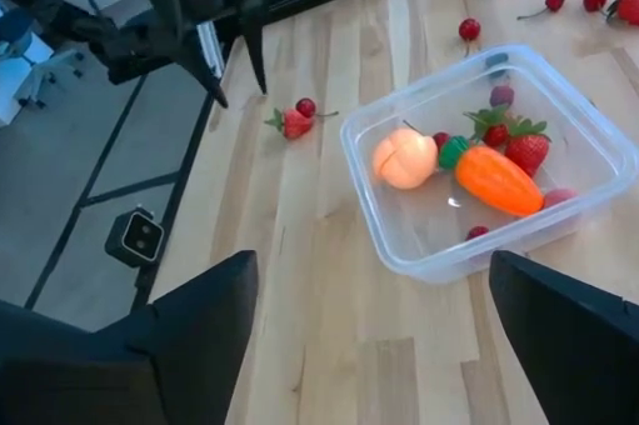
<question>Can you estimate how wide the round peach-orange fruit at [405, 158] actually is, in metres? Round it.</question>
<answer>About 0.05 metres</answer>
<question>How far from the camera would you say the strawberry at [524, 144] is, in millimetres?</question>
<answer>About 317 millimetres</answer>
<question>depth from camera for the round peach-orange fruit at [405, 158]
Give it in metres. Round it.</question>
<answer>About 0.34 metres</answer>
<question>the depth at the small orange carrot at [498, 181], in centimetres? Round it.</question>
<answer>About 30 centimetres</answer>
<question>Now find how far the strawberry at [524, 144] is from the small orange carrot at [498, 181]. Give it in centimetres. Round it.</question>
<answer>About 4 centimetres</answer>
